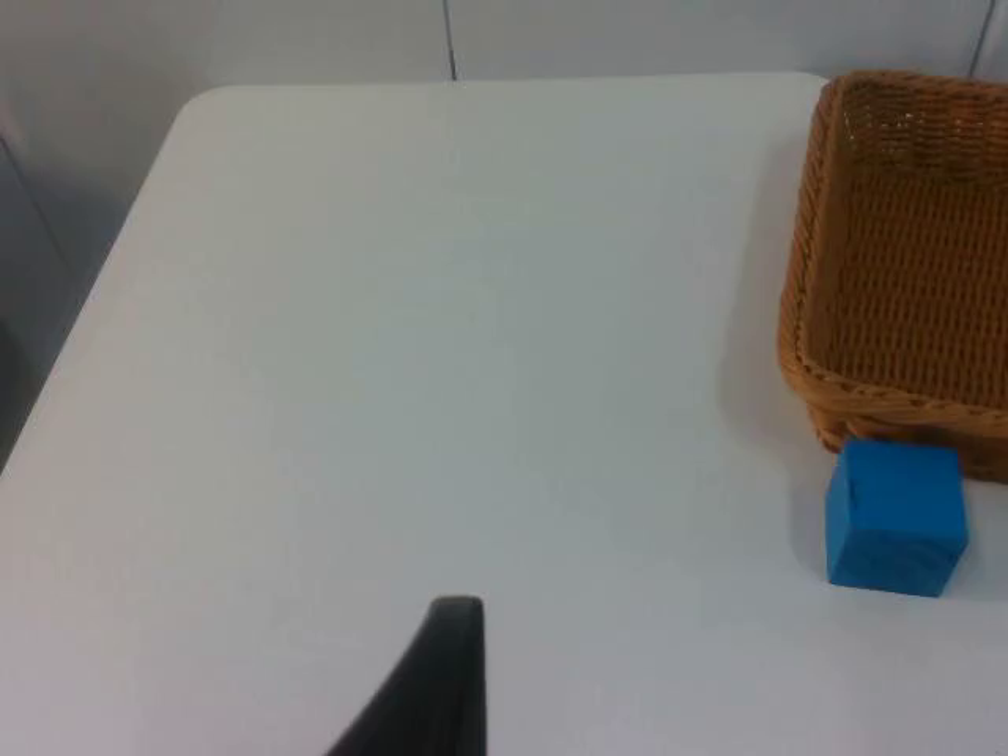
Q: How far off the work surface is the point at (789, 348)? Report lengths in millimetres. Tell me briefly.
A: Its height is 65 mm.
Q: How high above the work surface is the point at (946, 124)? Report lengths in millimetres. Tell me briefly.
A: It's 41 mm up.
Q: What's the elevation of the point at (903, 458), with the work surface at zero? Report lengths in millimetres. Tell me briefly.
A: It's 48 mm up.
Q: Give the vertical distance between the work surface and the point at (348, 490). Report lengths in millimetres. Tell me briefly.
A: Its height is 0 mm.
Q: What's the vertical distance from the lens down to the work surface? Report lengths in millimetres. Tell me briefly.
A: The camera is at 403 mm.
